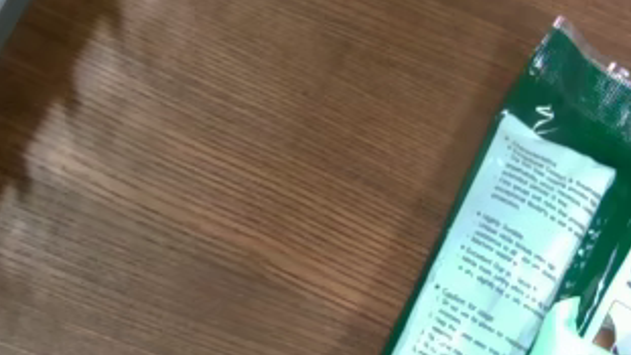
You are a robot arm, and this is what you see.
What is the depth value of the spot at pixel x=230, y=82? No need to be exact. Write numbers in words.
Twenty-seven centimetres
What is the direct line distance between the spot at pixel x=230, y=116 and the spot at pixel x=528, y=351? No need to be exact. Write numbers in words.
Fifteen centimetres
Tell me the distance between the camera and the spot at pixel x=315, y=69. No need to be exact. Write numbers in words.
Twenty-seven centimetres
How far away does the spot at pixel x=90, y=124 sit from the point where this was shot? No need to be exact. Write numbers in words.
Twenty-six centimetres
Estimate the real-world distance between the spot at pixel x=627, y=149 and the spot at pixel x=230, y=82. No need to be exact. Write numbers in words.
Seventeen centimetres
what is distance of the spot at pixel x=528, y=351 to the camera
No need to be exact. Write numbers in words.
Twenty-five centimetres
